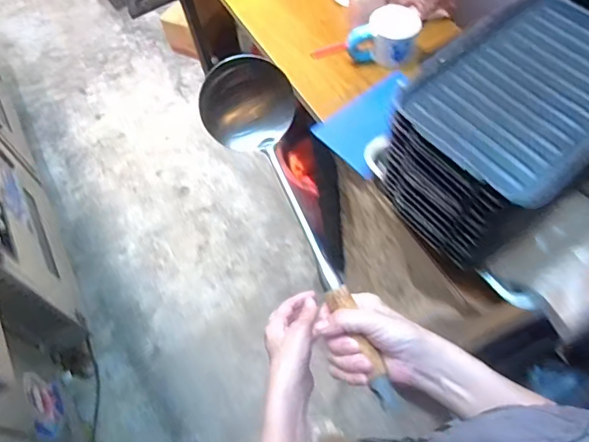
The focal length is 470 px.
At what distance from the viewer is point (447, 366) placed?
0.414 m

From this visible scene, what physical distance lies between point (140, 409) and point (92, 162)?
89.7 centimetres

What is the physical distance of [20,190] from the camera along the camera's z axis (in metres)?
1.256

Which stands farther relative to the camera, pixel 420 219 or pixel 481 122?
pixel 420 219

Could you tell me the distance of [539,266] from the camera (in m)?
0.623

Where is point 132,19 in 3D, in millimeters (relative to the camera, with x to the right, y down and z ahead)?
(-675, -843, 2010)

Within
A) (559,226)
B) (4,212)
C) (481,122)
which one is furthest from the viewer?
(4,212)

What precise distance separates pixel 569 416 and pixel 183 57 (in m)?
1.906

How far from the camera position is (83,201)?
1660 millimetres

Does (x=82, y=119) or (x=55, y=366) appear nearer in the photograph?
(x=55, y=366)

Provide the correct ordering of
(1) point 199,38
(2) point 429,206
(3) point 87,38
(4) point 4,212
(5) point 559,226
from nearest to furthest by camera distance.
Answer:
(2) point 429,206 < (5) point 559,226 < (4) point 4,212 < (1) point 199,38 < (3) point 87,38

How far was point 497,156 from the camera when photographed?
52.5cm

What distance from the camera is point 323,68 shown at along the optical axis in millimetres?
928

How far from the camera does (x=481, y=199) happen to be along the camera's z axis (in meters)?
0.514

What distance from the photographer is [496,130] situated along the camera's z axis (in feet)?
1.778

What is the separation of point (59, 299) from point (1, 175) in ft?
1.121

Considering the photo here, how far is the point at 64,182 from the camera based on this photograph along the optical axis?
5.547ft

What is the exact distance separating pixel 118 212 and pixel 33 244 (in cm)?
47.3

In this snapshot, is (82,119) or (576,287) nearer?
(576,287)

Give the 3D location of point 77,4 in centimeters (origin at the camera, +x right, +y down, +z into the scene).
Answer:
(-93.1, -93.4, 208.1)

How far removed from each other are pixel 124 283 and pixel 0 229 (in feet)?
1.644

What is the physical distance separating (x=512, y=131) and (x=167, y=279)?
1.179m

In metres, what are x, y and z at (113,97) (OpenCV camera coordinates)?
(-0.693, -0.476, 1.852)
